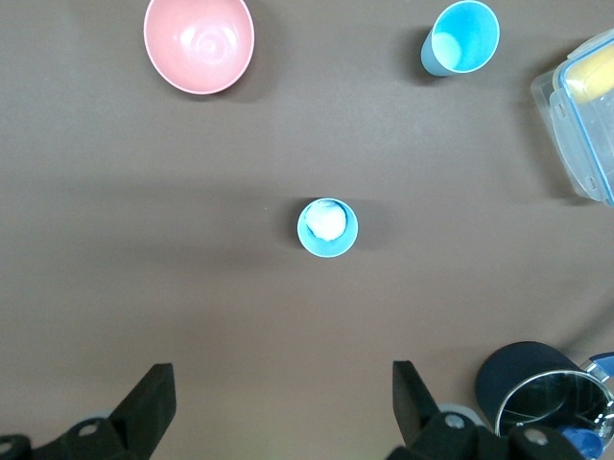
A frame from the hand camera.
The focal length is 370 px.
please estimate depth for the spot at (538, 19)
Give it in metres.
0.482 m
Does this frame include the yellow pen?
no
